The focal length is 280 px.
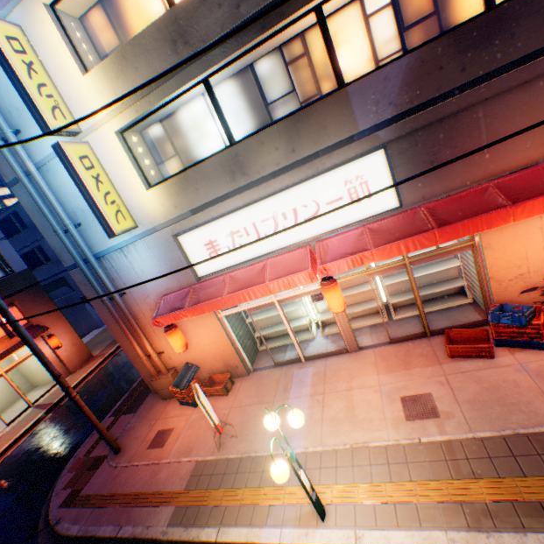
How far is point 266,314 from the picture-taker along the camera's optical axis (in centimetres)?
1049

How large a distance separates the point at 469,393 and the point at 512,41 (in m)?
6.90

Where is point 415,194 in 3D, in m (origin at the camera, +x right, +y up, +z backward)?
(3.45, 1.85, -6.69)

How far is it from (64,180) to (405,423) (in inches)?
433

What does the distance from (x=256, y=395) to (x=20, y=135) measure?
33.6 ft

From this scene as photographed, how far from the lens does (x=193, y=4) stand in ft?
19.3

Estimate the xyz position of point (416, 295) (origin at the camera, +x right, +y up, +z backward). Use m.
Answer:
(3.89, -0.63, -7.53)

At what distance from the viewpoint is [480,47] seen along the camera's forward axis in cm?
520

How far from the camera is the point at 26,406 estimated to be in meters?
15.7

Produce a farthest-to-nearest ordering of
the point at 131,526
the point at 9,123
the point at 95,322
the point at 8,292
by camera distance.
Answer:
the point at 95,322, the point at 8,292, the point at 9,123, the point at 131,526

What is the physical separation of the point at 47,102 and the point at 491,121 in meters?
10.2

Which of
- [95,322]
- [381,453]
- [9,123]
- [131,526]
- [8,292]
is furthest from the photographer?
[95,322]

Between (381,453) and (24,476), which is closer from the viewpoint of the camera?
(381,453)

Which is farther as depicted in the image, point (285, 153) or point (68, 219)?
point (68, 219)

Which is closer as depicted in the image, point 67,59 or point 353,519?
point 353,519

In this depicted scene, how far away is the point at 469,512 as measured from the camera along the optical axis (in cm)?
436

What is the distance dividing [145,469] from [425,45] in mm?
12208

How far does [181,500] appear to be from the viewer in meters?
6.59

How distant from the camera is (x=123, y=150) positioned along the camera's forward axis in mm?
7507

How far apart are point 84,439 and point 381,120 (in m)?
14.5

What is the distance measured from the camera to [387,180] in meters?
6.65

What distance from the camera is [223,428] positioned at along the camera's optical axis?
8.07 meters

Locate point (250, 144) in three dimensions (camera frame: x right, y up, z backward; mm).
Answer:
(-508, 3080, -6761)
